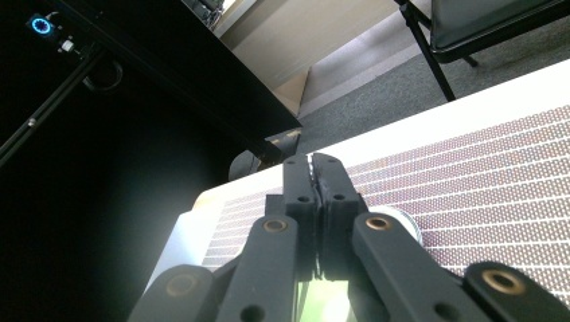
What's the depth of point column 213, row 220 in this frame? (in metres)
I'd estimate 0.454 m.
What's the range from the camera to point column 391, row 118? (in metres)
Point column 391, row 118 sits about 1.229 m away.
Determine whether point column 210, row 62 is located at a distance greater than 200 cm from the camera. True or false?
False.
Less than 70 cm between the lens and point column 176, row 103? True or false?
False.
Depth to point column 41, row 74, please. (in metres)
The camera is 1.133 m from point column 41, row 74.
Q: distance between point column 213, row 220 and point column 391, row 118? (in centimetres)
I'd say 99.6 cm.
